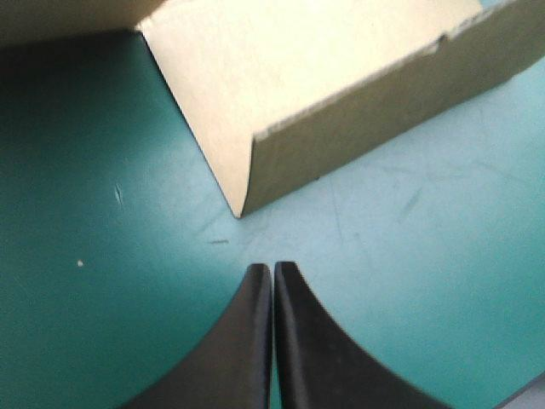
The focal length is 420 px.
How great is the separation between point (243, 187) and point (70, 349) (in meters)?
0.102

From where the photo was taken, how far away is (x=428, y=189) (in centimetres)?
22.3

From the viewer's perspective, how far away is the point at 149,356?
0.184 m

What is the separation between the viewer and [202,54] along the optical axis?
216 mm

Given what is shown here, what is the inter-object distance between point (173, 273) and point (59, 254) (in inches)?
1.96

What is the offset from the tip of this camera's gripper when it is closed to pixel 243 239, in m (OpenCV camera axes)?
(-0.014, -0.004, 0.081)

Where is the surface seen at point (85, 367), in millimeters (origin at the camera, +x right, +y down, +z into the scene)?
(-77, 78, 180)

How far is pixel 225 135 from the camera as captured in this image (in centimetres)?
21.0

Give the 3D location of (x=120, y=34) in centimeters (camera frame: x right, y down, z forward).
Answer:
(-7.4, -7.4, 21.1)

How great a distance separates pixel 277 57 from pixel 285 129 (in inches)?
4.74

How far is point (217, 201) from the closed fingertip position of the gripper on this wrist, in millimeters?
90

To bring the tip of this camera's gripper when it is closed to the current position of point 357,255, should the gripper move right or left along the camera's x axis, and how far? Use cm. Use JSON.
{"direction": "right", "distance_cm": 4.2}

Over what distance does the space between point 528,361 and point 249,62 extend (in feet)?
0.680

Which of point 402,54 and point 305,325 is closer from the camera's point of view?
point 305,325

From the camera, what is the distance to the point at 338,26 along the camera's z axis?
23.2 centimetres

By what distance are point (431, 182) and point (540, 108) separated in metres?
0.086

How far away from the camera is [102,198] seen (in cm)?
19.4

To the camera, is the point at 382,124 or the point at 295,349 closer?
the point at 295,349

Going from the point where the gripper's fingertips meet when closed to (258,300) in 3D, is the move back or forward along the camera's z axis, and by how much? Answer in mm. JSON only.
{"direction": "back", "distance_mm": 27}

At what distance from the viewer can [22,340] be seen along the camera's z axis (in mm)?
178

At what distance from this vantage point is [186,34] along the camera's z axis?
217 millimetres

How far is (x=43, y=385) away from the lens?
17.6cm

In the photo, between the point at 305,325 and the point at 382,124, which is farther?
the point at 382,124

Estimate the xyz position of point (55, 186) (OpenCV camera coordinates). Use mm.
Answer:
(-96, 1, 192)

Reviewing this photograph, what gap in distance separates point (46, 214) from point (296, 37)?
150mm
